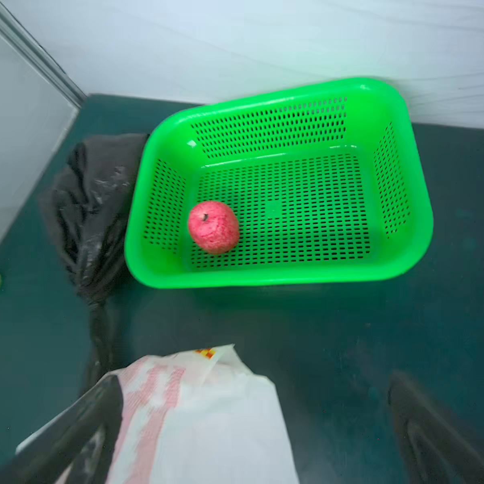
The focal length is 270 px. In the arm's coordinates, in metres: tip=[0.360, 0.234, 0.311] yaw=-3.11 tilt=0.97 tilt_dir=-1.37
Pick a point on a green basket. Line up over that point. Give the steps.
Green basket: at (307, 157)
Going straight down, the gripper lands at: (306, 392)
Offset right in the image ≈ 0.034 m
Offset up in the image ≈ 0.333 m
Image right, in the arm's axes = (cos(yaw), sin(yaw)) = (cos(-3.11), sin(-3.11)) = (-1.000, -0.032)
Image up, in the arm's axes = (-sin(yaw), cos(yaw)) = (0.032, -1.000)
Move = offset right × image right + offset up × image up = 0.034 × (-1.000, -0.032) + 0.333 × (0.032, -1.000) = (-0.023, -0.334) m
New position = tip + move = (0.360, 0.234) + (-0.023, -0.334) = (0.337, -0.100) m
Length of the move = √((-0.023)² + (-0.334)²) = 0.335 m
Lined up before moving (within 0.02 m)? 0.335 ≥ 0.02, so no
